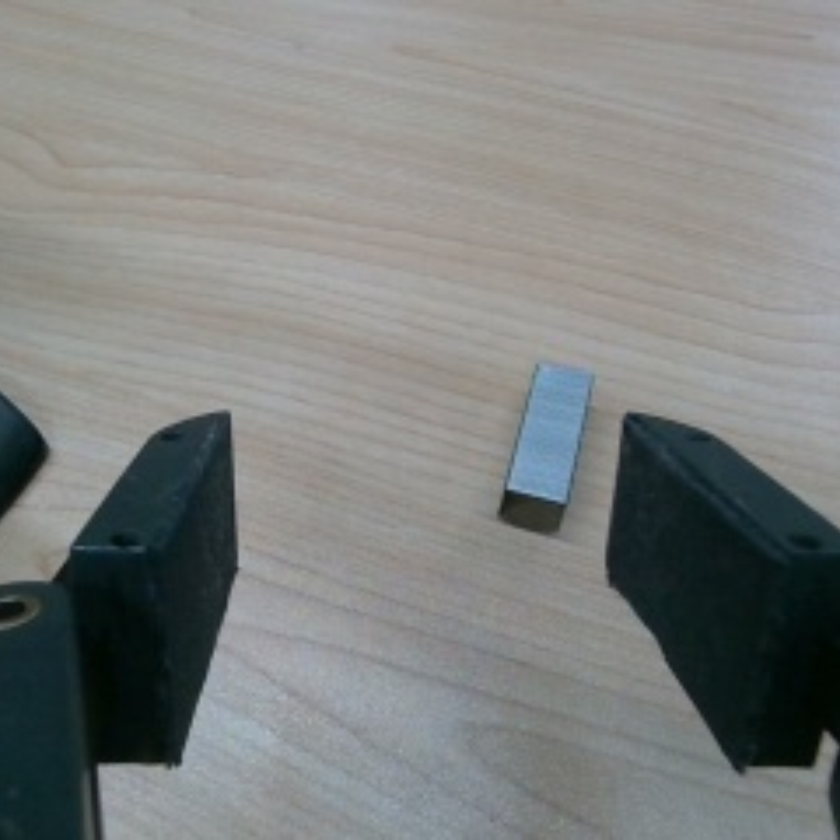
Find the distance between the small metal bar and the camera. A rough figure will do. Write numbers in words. sixteen centimetres
